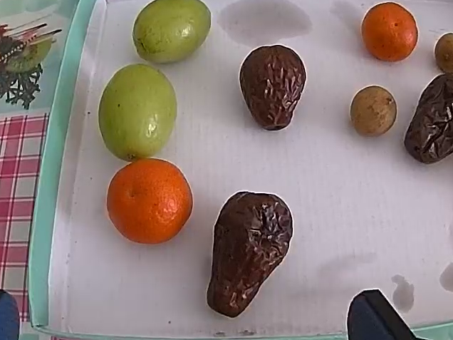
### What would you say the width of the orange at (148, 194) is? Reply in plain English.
The estimated width of the orange at (148, 194) is 1.5 inches.

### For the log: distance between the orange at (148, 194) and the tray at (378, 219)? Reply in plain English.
Between the orange at (148, 194) and the tray at (378, 219), the distance is 4.4 inches.

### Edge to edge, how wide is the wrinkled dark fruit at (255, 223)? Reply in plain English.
A gripper closing on the wrinkled dark fruit at (255, 223) needs an opening of about 1.2 inches.

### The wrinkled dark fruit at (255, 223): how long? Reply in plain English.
Physically, the wrinkled dark fruit at (255, 223) is about 1.9 inches in length.

